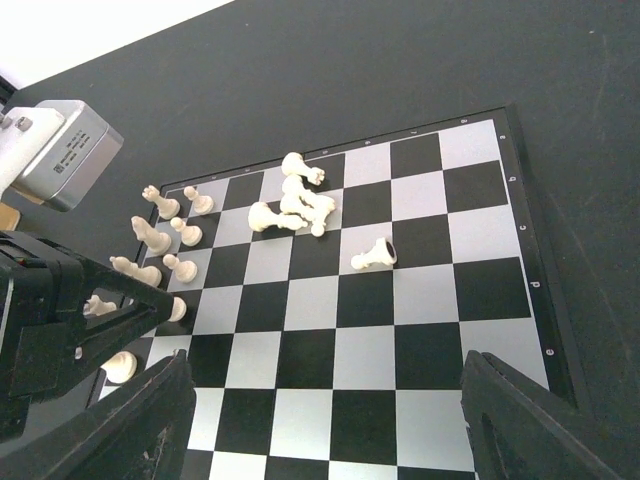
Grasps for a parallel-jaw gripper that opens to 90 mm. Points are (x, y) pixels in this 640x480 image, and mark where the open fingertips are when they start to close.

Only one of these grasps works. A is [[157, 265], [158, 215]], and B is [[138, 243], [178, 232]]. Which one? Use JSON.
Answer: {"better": "B", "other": "blocked"}

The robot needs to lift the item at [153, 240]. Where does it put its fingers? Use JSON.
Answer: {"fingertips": [[135, 241], [180, 241]]}

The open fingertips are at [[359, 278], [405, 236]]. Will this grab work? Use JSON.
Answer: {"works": false, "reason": "slips"}

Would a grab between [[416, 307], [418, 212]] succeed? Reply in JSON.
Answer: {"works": false, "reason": "misses"}

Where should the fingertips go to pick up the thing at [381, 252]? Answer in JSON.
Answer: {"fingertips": [[376, 286], [387, 230]]}

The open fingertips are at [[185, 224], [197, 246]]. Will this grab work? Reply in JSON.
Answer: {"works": true}

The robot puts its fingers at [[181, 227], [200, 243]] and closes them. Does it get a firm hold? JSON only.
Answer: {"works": true}

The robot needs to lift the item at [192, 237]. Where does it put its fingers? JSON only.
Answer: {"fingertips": [[186, 221], [195, 249]]}

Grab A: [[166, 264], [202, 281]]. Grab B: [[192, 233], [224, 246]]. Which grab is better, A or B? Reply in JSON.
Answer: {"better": "A", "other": "misses"}

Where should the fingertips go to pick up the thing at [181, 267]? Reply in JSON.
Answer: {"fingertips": [[164, 272], [205, 267]]}

